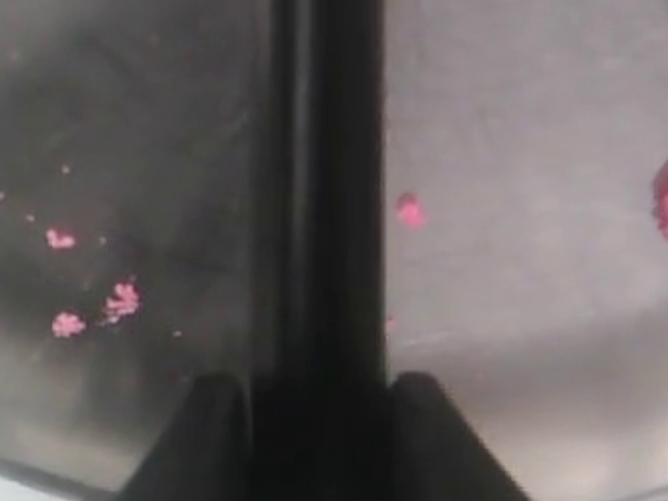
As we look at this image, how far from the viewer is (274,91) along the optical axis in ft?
0.36

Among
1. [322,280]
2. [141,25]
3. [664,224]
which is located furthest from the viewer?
[664,224]

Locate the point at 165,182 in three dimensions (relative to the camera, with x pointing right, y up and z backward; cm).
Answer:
(-2.5, 1.0, -14.8)

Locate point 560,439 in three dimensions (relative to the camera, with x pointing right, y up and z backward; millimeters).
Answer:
(37, -31, -166)

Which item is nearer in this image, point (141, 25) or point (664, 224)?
point (141, 25)

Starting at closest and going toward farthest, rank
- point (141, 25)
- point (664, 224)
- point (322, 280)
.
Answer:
point (322, 280), point (141, 25), point (664, 224)

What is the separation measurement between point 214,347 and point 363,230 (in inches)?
2.11

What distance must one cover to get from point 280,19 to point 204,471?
0.162ft

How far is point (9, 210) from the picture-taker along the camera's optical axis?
14.6cm

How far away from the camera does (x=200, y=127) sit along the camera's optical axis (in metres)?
0.14

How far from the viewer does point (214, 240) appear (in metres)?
0.15

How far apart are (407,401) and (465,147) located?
5.3 centimetres

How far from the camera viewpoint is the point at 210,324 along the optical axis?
157 mm

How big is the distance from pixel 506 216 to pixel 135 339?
0.06m

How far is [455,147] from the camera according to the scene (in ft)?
0.50

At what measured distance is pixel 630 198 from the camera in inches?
6.18

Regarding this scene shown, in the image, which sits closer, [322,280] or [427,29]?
[322,280]

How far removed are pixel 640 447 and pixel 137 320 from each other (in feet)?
0.28

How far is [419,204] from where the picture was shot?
15.4 centimetres

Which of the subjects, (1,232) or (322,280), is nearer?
(322,280)

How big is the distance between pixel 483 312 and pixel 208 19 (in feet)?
0.21

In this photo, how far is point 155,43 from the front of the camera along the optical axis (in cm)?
14.0

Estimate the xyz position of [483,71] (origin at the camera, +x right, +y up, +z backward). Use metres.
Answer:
(0.022, 0.026, -0.147)
